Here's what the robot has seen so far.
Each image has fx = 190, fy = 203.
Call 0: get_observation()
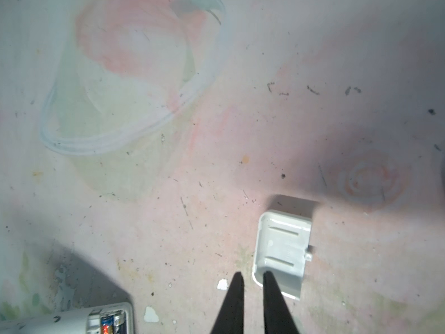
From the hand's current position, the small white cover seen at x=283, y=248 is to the right.
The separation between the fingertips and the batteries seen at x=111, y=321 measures 20.6 cm.
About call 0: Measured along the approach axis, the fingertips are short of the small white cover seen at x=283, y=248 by 4.2 cm.
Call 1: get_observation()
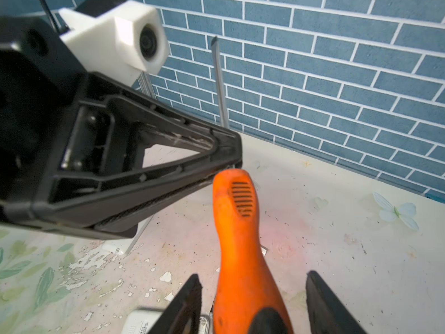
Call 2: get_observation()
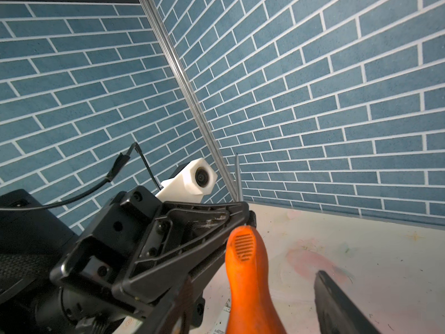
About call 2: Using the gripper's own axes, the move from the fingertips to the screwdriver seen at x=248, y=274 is 0.0 cm to the left, 0.6 cm up and 0.0 cm back.
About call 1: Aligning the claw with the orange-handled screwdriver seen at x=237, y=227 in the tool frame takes 0.4 cm to the left and 3.1 cm up.
